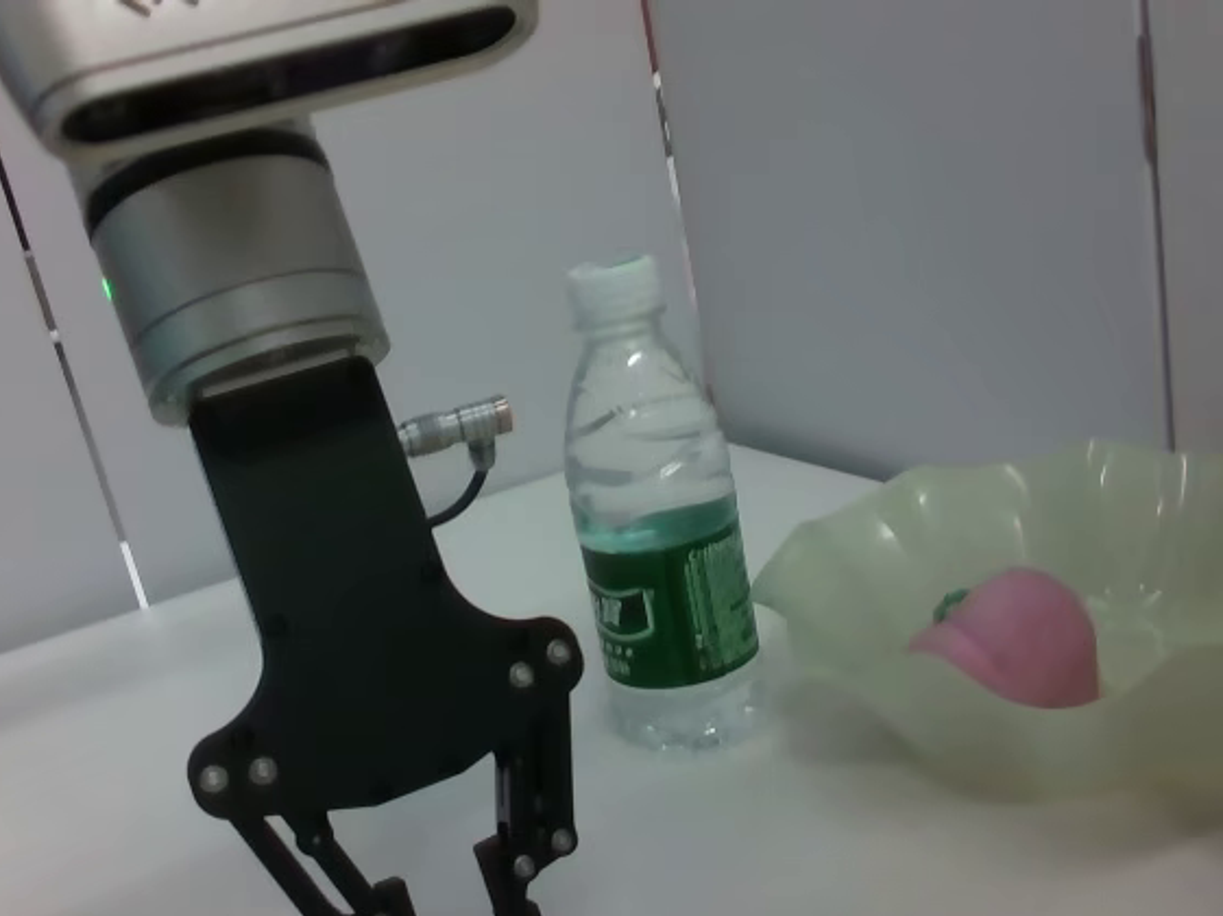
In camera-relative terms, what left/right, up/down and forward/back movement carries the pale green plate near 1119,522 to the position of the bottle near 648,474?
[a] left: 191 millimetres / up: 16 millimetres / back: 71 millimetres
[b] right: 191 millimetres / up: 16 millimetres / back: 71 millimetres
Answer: a
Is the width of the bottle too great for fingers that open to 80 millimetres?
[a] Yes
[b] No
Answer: b
